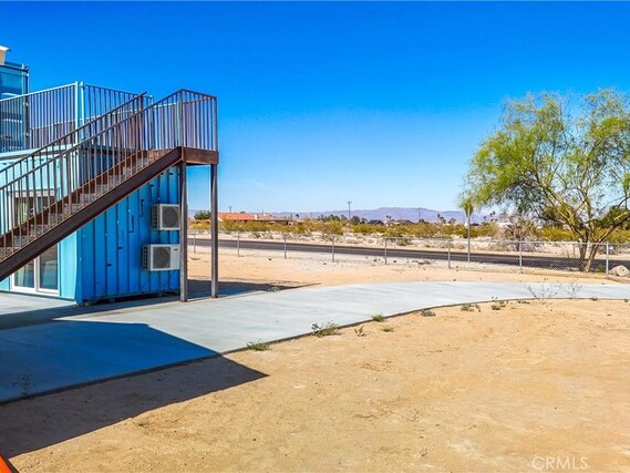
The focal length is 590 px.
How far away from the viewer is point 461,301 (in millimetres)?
14842

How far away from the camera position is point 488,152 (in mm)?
28743

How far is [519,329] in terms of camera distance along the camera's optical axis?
11.3m

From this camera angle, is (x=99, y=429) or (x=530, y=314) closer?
(x=99, y=429)

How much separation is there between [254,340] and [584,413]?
500 cm

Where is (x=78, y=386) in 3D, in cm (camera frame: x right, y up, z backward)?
(-273, -172, -683)

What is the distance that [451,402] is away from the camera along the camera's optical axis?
6.59 metres

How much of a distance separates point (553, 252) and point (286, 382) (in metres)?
40.5

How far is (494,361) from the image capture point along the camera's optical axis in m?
8.64

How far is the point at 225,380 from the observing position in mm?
7329

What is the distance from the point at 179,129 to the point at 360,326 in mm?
5974

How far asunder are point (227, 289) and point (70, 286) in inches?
186

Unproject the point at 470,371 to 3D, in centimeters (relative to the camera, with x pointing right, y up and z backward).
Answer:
(210, -183, -802)

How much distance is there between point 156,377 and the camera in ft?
24.3

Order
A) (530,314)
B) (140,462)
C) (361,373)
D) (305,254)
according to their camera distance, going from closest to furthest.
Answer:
(140,462)
(361,373)
(530,314)
(305,254)

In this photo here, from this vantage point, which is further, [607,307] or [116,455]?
[607,307]

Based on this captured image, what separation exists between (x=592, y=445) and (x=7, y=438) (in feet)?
17.1

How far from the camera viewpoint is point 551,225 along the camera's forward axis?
95.4 feet

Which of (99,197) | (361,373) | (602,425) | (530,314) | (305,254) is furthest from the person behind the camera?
(305,254)

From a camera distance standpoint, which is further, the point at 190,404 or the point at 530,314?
the point at 530,314

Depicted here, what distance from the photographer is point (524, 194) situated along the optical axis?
94.3 feet

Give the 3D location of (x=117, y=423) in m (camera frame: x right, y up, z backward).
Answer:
(-1.89, -1.80, -5.70)

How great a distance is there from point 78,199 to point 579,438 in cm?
889
